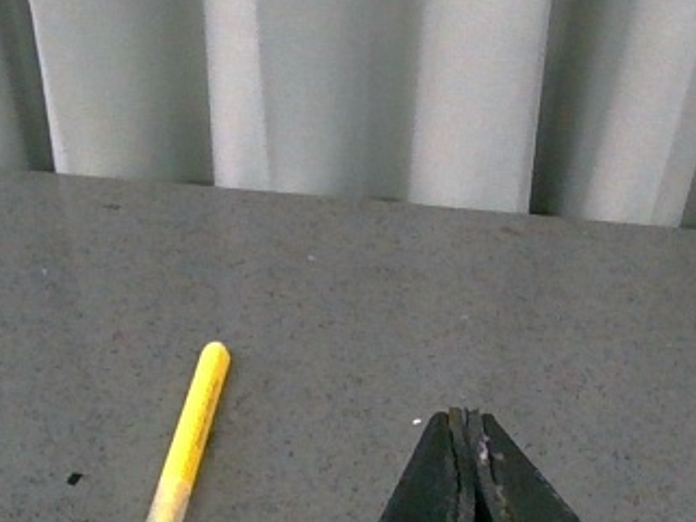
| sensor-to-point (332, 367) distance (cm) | 47.6 |
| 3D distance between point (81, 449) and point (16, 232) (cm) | 21.6 |
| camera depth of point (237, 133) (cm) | 61.9 |
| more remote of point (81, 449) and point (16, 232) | point (16, 232) |
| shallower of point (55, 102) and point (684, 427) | point (684, 427) |
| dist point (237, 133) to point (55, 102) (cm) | 13.0 |
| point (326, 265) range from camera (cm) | 56.2 |
